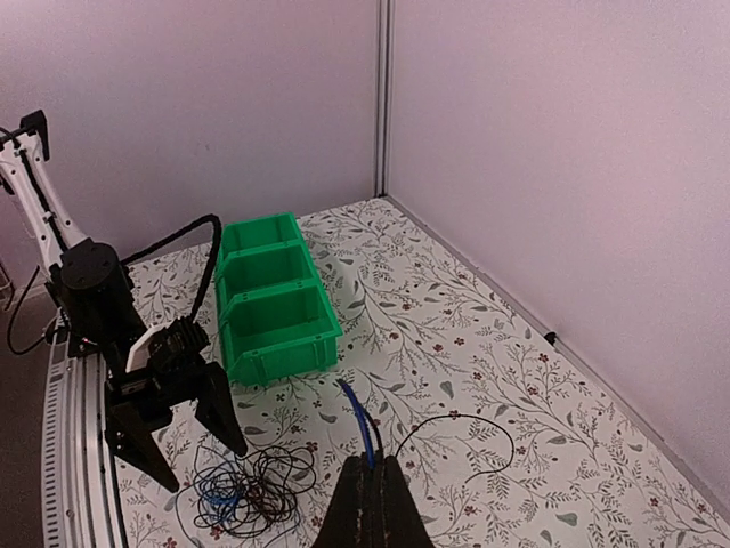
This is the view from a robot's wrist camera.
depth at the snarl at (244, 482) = 42.4 cm
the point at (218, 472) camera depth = 43.1 cm
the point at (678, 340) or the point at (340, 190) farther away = the point at (340, 190)
